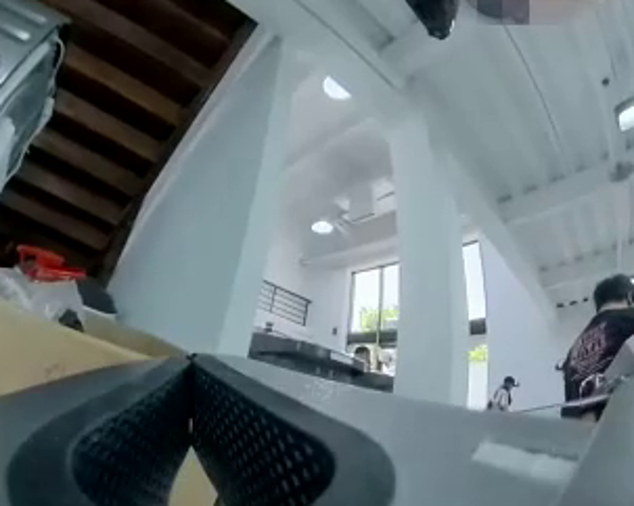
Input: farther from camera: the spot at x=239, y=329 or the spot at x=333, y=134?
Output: the spot at x=333, y=134
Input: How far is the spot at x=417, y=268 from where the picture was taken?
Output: approx. 5 feet
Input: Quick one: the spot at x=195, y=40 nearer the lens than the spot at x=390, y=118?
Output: yes
